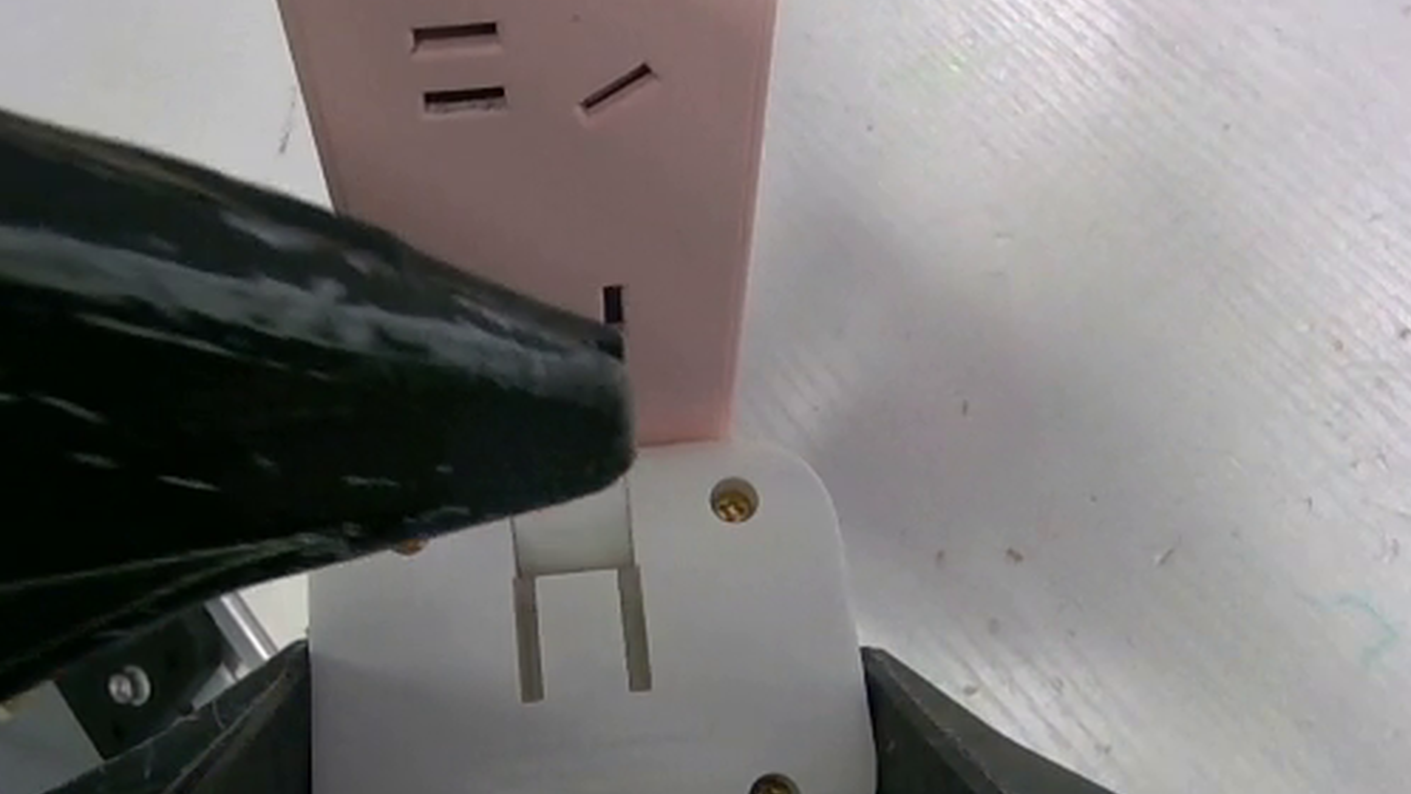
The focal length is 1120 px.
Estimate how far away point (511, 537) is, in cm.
13.4
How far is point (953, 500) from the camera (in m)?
0.244
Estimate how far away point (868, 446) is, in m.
0.251
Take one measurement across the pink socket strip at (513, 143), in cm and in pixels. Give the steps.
Real size ~ 4.2 cm
Opposite edges: (318, 143), (757, 143)
Apparent size = 757 - 318 = 439 px
